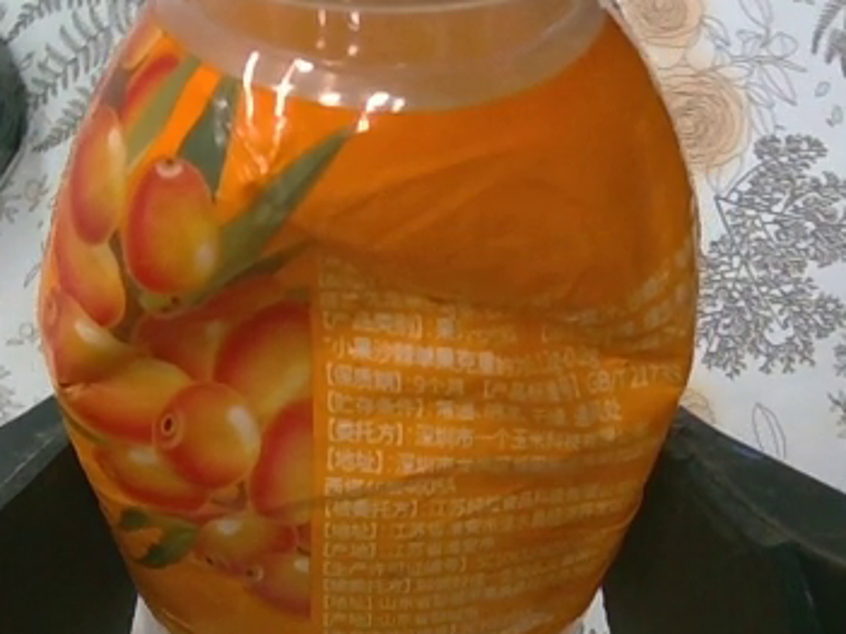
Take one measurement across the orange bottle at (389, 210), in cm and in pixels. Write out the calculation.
Actual size ≈ 5.7 cm
Endpoints: (56, 210), (692, 210)
Size in pixels = 692 - 56 = 636 px
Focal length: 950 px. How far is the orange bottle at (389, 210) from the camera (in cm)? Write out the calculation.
Distance from the camera = focal length · actual size / size in pixels = 950 · 5.7 / 636 = 8.5 cm
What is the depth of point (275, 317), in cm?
7.9
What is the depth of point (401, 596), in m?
0.10
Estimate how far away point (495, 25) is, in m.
0.07
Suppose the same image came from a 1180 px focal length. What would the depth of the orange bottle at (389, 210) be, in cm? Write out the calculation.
Distance from the camera = focal length · actual size / size in pixels = 1180 · 5.7 / 636 = 10.6 cm
